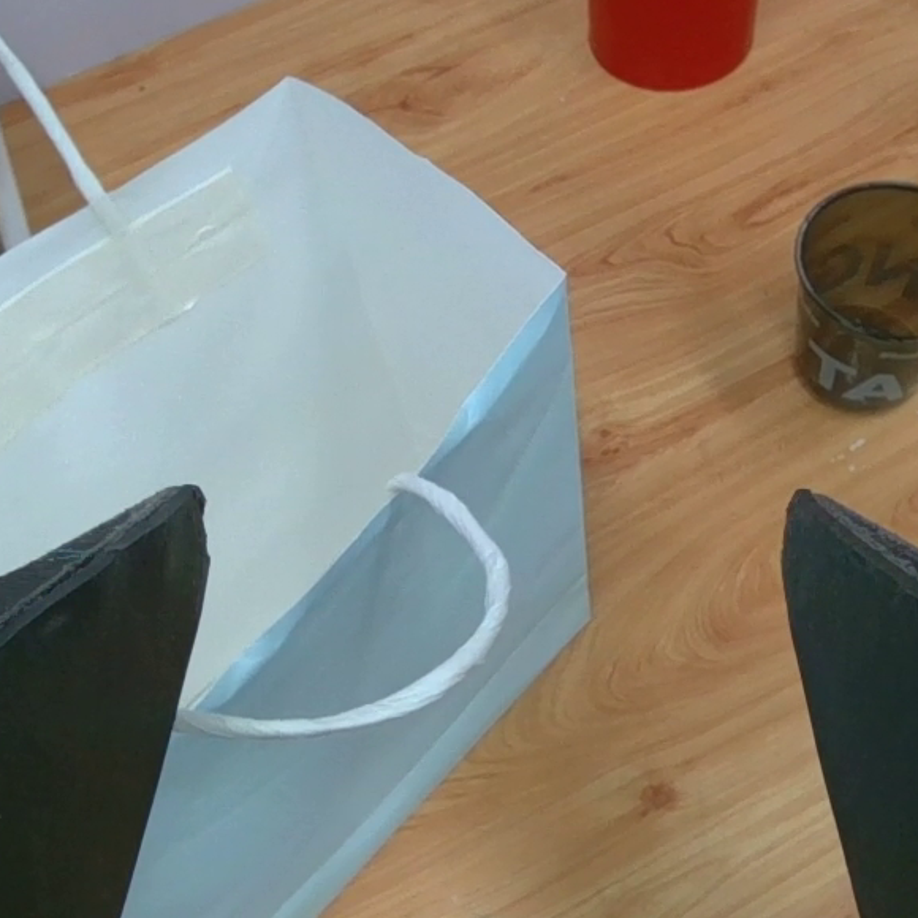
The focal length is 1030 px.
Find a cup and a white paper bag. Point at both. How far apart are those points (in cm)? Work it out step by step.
Cup: pixel (895, 254), depth ~ 50.5 cm
White paper bag: pixel (268, 337), depth ~ 35.9 cm
Offset in the image plane ~ 28.0 cm
Depth offset = 50.5 - 35.9 = 14.6 cm
Straight-line distance = sqrt(offset in the image plane**2 + depth offset**2) = sqrt(28.0**2 + 14.6**2) = 31.6 cm
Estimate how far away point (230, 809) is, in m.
0.281
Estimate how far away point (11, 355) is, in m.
0.291
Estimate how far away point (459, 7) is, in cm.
70.4
